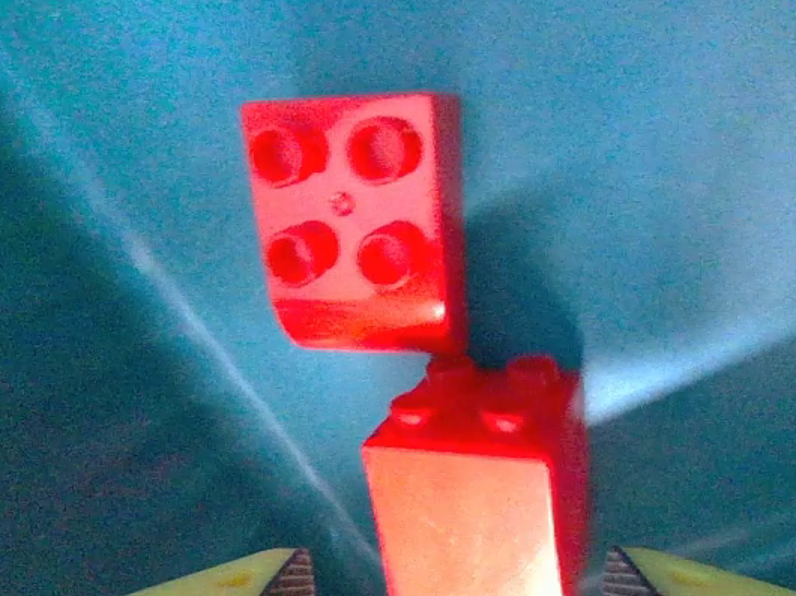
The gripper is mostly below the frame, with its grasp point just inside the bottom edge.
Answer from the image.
### Forward distance along the gripper's pointing direction, fingertips to the small red plastic brick at (353, 176)?
2.5 centimeters

### For alignment with the small red plastic brick at (353, 176), is a rightward move of the end effector required?
no

